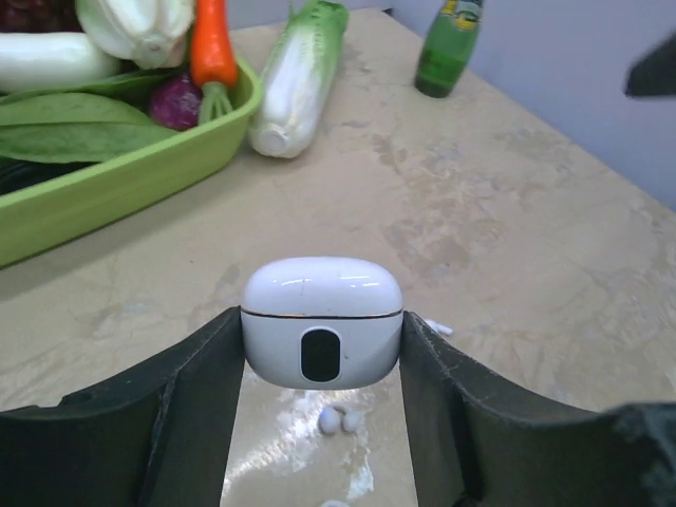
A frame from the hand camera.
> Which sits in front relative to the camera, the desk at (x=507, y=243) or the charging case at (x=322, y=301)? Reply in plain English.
That's the charging case.
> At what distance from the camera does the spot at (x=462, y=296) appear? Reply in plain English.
Looks like 38.9 cm.
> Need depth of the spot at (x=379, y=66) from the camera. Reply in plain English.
62.4 cm from the camera.
